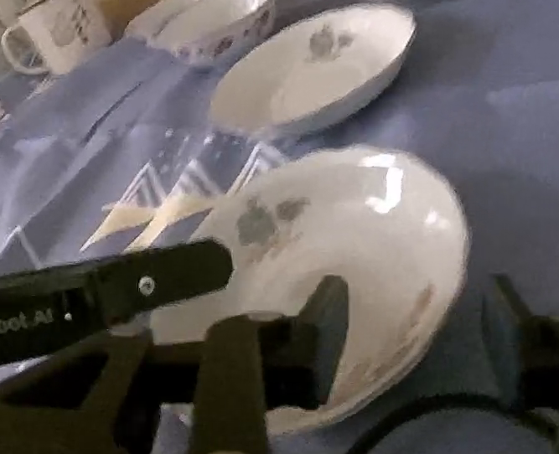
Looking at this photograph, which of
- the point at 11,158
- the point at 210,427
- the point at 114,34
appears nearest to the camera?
the point at 210,427

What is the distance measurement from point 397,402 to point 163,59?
1.352ft

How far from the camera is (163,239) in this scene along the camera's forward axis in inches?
11.29

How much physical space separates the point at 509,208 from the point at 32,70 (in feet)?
1.97

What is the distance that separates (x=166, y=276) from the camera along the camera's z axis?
0.19m

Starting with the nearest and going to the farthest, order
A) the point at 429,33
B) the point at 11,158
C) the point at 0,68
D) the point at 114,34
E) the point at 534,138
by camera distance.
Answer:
1. the point at 534,138
2. the point at 429,33
3. the point at 11,158
4. the point at 114,34
5. the point at 0,68

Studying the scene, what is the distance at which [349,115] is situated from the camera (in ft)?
0.93

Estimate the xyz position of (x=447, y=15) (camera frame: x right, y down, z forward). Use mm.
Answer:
(93, -119, 329)

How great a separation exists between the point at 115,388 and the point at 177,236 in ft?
0.68

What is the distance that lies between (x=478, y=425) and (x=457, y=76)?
0.594 feet

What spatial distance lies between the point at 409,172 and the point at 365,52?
171 millimetres

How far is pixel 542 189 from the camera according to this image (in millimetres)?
203

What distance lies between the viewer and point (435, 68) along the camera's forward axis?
0.29m

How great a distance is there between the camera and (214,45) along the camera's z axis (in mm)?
387

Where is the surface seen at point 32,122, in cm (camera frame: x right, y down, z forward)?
(-22.0, -8.3, 51.3)

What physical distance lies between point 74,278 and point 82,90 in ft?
1.30

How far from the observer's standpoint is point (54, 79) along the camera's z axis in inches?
25.56

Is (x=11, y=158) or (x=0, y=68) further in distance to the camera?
(x=0, y=68)

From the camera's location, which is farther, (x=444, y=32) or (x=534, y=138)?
(x=444, y=32)

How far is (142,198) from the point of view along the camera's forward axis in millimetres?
336

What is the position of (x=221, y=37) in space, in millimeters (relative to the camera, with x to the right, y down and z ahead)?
(-39, -118, 382)

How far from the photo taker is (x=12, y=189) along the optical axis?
42.2 cm

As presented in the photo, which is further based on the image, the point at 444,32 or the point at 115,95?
the point at 115,95
